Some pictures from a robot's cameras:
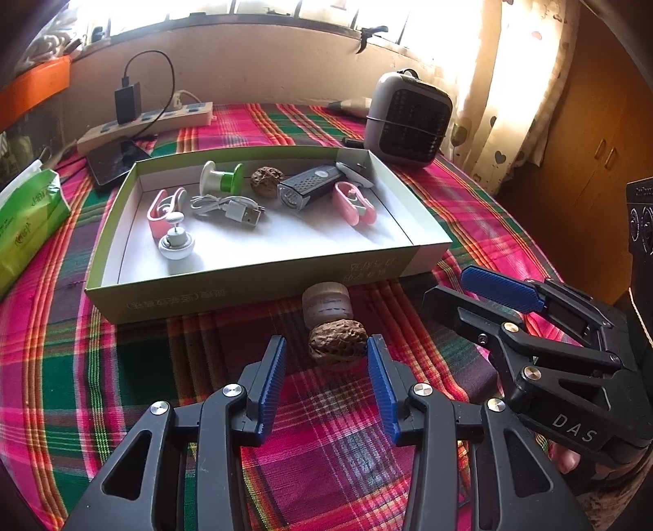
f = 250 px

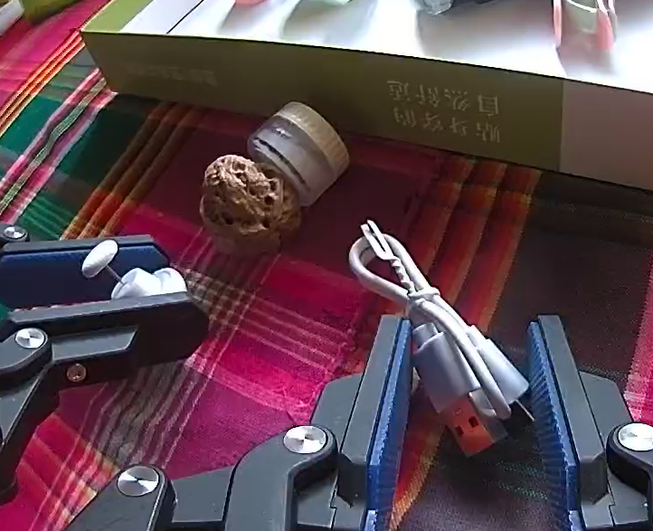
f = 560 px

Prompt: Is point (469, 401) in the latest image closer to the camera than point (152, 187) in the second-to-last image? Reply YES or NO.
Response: YES

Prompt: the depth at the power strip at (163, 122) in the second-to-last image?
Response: 27.4 cm

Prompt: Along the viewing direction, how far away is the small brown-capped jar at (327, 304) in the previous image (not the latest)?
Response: 13.0 cm

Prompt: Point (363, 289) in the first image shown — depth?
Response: 17.2 cm

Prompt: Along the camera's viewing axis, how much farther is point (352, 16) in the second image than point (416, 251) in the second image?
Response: 7.1 cm

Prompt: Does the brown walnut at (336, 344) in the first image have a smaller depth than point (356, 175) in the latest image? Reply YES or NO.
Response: YES

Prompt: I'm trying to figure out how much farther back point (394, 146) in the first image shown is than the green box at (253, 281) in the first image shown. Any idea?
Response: 17.0 cm

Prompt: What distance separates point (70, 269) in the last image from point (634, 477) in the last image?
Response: 14.5 cm

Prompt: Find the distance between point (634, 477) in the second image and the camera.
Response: 6.9 cm

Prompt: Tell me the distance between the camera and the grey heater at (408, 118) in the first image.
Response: 26.8 cm

